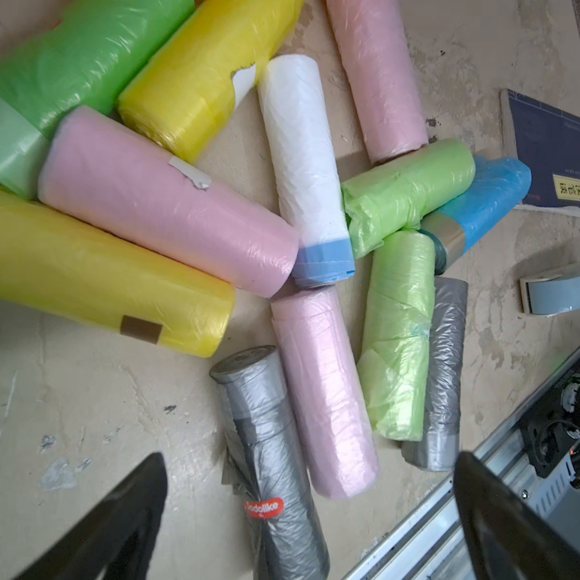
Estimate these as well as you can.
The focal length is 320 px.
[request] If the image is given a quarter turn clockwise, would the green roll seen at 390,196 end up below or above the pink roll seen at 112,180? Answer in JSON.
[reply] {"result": "below"}
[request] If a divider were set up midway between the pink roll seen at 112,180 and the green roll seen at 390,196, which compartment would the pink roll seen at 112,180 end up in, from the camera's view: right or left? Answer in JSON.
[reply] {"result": "left"}
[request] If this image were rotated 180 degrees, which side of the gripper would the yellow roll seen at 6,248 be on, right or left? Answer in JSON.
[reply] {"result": "right"}
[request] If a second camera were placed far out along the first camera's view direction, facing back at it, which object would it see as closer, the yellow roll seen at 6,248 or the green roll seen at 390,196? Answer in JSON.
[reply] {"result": "the green roll"}
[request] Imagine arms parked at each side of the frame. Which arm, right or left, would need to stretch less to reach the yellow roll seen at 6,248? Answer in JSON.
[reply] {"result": "left"}
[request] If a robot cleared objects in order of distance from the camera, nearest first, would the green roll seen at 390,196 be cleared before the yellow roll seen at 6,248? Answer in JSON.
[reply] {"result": "no"}
